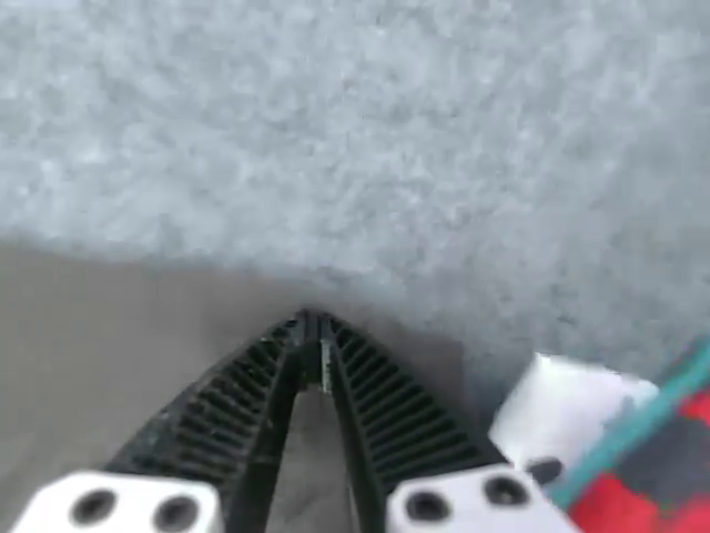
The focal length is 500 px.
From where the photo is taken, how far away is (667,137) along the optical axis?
12.1cm

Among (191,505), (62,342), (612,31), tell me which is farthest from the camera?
(62,342)

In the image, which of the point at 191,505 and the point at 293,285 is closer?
the point at 191,505

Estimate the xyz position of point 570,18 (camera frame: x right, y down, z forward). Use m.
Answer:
(0.049, -0.054, 0.113)

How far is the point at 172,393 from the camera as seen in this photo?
13.9 centimetres

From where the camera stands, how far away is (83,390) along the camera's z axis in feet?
0.454

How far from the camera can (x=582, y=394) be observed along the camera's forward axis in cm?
12.7

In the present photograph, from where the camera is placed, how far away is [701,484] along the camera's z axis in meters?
0.107

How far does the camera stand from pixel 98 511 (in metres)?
0.074

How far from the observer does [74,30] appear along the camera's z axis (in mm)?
112

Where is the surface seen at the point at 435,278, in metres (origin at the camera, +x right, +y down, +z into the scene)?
(0.022, 0.005, 0.130)

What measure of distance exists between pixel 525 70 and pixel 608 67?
19 millimetres

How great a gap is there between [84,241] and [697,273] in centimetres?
15.6

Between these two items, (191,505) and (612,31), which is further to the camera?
(612,31)

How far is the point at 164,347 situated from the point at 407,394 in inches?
2.74

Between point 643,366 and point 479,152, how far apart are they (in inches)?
2.97

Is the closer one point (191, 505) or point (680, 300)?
point (191, 505)

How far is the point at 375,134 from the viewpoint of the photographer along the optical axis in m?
0.120

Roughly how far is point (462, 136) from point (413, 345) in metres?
0.056

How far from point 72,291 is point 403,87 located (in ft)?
0.318

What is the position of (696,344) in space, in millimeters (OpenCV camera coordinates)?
(93, 22, 135)

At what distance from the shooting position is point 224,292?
0.130 metres

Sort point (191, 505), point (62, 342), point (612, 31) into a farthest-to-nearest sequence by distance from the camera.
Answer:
1. point (62, 342)
2. point (612, 31)
3. point (191, 505)
